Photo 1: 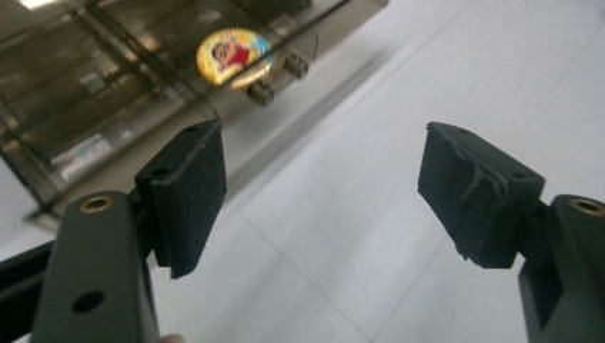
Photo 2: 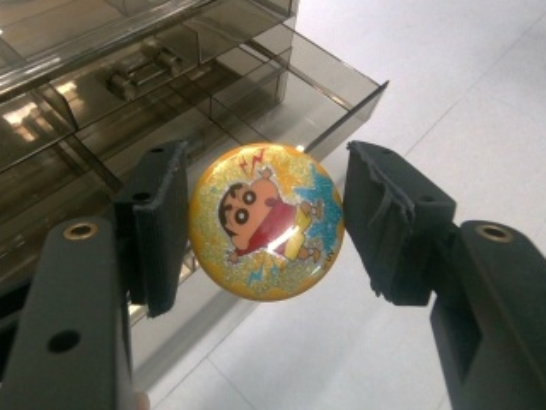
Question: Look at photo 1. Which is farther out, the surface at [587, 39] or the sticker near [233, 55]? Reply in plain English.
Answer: Between the surface at [587, 39] and the sticker near [233, 55], the more distant from the lens is the surface at [587, 39].

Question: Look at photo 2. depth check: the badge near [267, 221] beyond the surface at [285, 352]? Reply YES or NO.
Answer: NO

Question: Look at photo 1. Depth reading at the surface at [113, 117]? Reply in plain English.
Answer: The depth of the surface at [113, 117] is 19.7 centimeters.

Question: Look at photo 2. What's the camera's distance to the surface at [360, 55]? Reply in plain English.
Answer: The surface at [360, 55] is at a depth of 34.1 centimeters.

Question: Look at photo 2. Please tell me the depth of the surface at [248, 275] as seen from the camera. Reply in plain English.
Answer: The surface at [248, 275] sits 10.0 centimeters from the camera.

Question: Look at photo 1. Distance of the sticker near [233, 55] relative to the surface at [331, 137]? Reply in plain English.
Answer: The vector from the surface at [331, 137] to the sticker near [233, 55] has a length of 7.5 centimeters.

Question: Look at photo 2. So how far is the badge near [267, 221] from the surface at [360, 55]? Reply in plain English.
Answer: The 3D distance between the badge near [267, 221] and the surface at [360, 55] comes to 28.9 centimeters.

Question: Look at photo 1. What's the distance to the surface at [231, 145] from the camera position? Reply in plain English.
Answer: Seen from the camera, the surface at [231, 145] lies at a depth of 19.0 centimeters.

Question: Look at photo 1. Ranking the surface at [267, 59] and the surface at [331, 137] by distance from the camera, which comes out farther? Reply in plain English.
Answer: Between the surface at [267, 59] and the surface at [331, 137], the more distant from the lens is the surface at [331, 137].

